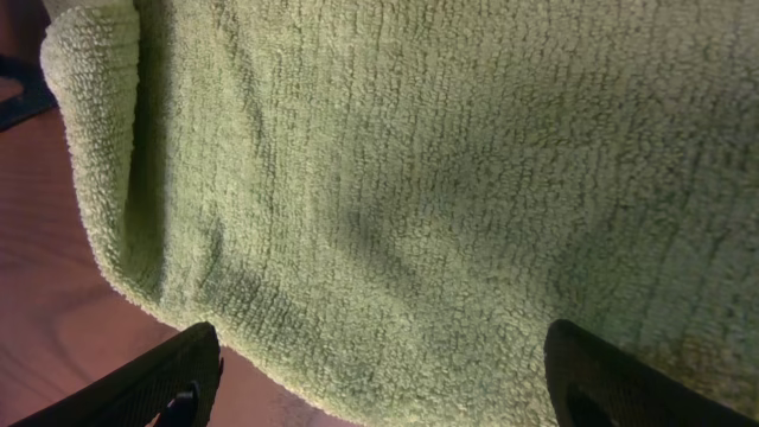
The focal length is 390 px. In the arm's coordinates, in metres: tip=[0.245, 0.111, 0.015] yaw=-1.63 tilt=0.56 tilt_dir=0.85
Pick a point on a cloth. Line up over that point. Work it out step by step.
Cloth: pixel (391, 178)
Where the gripper would land: (407, 324)
Error right in the picture ≈ -0.006 m
Error up in the picture ≈ 0.043 m
Picture right, in the arm's axes = (cos(yaw), sin(yaw)) = (cos(-1.63), sin(-1.63)) = (-0.059, -0.998)
Picture up, in the arm's axes = (-sin(yaw), cos(yaw)) = (0.998, -0.059)
Move = error right · picture right + error up · picture up = -0.006 · (-0.059, -0.998) + 0.043 · (0.998, -0.059) = (0.043, 0.003) m
Target = tip + move = (0.245, 0.111) + (0.043, 0.003) = (0.288, 0.114) m
Length of the move = √(0.043² + 0.003²) = 0.043 m
Already lined up (within 0.02 m)? 0.043 ≥ 0.02, so no
